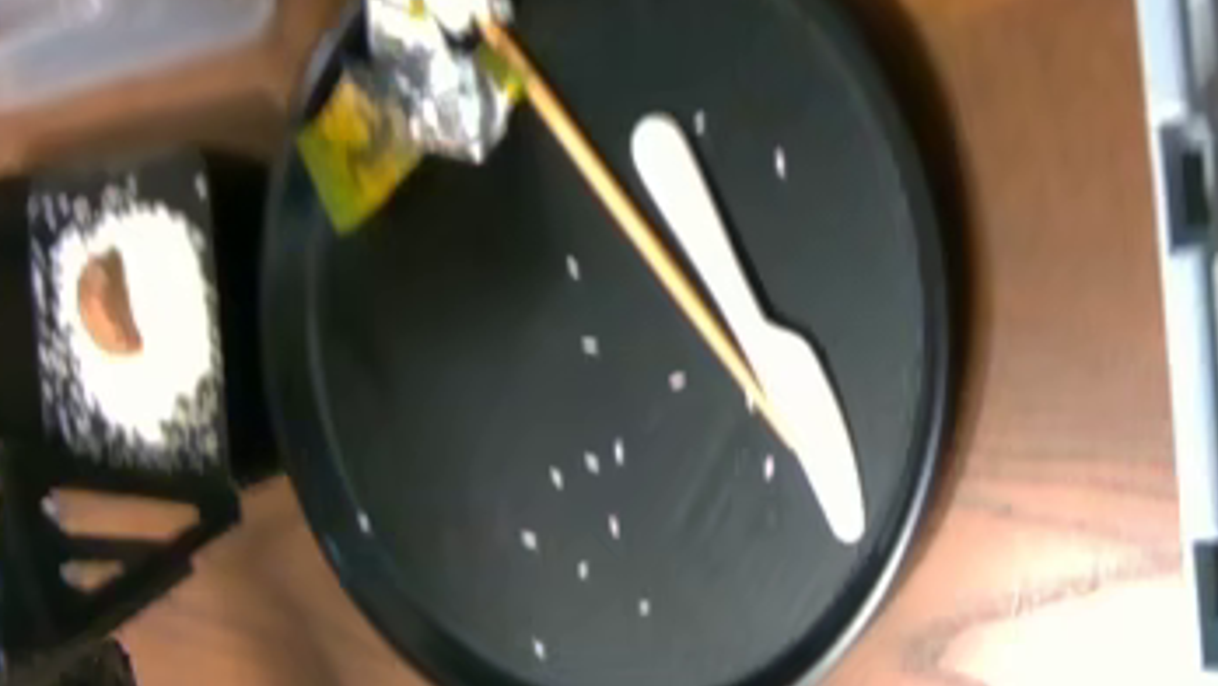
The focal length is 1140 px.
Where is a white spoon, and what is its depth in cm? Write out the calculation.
Pixel: (789, 372)
Edge pixels: (647, 116), (864, 516)
Size in the image = √((864 − 647)² + (516 − 116)²) = 455 px
Real size ≈ 17.4 cm
Depth = focal length × real size / size in the image = 1140 × 17.4 / 455 = 43.6 cm
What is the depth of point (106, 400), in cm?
66.8
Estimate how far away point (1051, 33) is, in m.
0.36
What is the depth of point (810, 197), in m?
0.41
